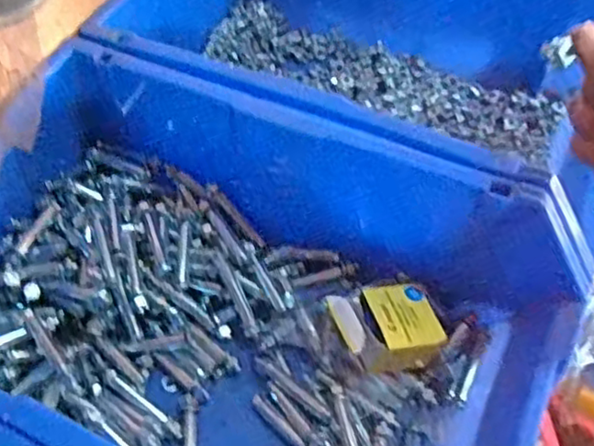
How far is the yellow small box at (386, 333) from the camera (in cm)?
51.7
